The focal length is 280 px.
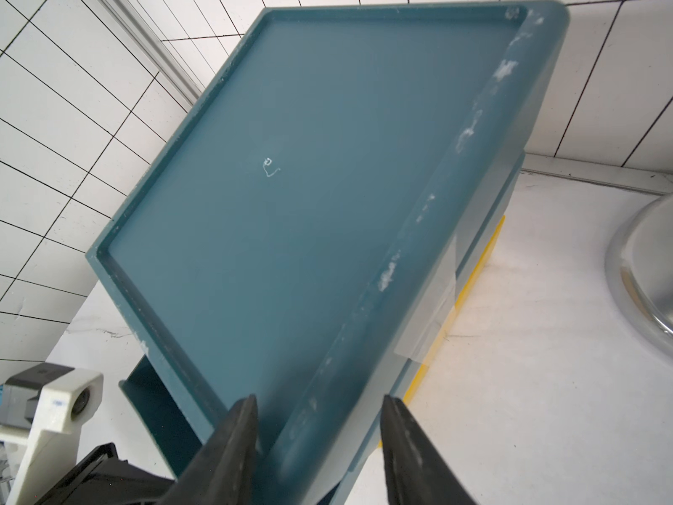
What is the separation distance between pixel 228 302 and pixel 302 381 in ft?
0.164

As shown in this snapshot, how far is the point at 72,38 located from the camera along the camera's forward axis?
0.455 metres

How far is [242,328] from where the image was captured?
119mm

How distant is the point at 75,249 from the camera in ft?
1.786

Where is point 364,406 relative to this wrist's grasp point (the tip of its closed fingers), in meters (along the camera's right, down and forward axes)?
(0.015, 0.001, 0.007)

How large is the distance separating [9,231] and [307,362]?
2.187 feet

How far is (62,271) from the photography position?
1.761 ft

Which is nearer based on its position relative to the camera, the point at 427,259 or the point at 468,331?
the point at 427,259

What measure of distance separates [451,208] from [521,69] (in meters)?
0.056

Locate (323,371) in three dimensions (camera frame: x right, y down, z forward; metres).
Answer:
(-0.005, 0.037, 0.093)

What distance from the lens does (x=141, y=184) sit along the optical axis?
182 mm

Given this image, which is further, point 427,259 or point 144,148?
point 144,148

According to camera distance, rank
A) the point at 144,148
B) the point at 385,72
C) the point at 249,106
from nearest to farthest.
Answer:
the point at 385,72
the point at 249,106
the point at 144,148

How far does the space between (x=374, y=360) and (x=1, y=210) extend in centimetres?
68.5

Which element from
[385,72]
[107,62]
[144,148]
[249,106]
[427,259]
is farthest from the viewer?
[144,148]

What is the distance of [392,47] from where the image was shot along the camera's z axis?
14.4 centimetres

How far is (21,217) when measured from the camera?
466mm

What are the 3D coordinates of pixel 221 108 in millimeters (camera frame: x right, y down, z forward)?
(-78, -91, 187)

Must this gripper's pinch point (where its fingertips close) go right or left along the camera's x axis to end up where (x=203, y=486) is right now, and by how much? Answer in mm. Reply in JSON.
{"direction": "left", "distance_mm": 23}

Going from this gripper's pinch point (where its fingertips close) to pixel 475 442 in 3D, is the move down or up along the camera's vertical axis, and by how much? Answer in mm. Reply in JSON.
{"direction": "down", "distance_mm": 103}

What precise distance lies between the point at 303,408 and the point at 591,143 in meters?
0.373

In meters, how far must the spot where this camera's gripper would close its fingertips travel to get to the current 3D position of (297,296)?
0.041

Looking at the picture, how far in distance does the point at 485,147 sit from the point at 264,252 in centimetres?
9.6

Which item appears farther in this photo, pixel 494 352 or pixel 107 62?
pixel 107 62

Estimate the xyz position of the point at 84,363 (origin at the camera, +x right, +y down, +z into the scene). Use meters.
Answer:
(-0.439, 0.180, 0.465)

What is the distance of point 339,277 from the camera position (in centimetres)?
11.1

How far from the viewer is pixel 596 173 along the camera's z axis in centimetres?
31.0
